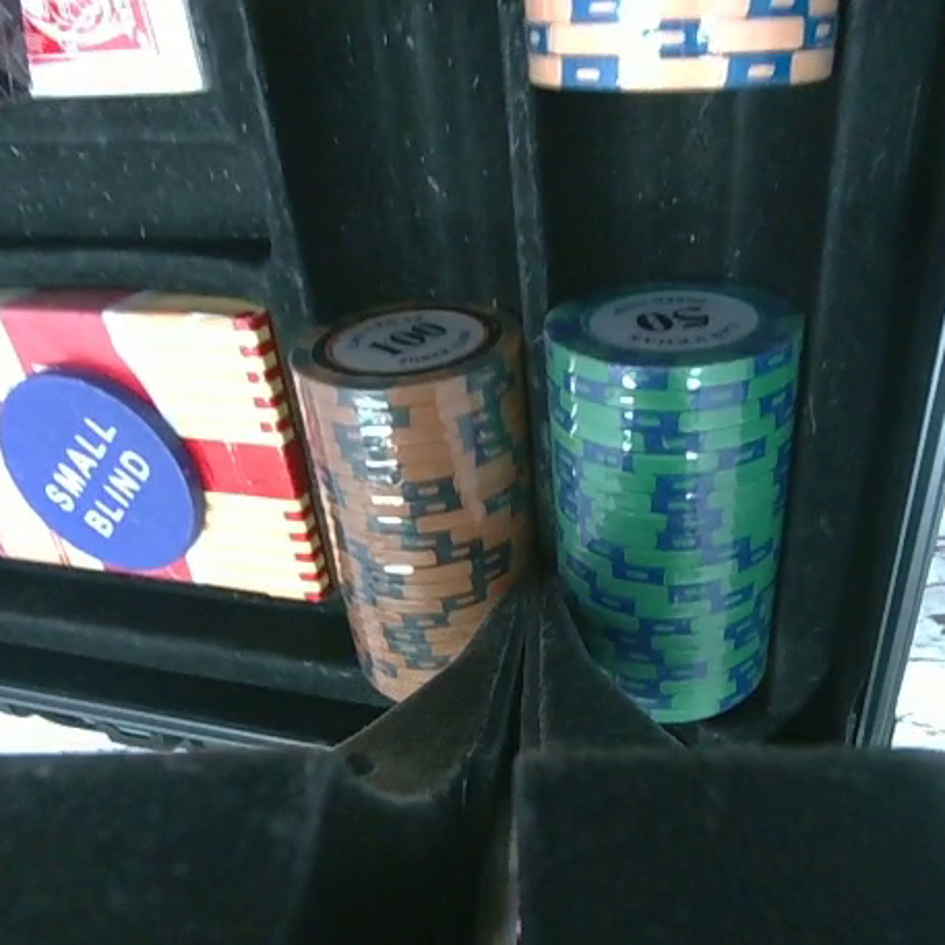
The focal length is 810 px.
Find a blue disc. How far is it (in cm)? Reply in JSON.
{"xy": [100, 466], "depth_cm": 16.8}
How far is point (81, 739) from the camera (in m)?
0.288
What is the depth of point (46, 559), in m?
0.196
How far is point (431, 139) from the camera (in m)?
0.140
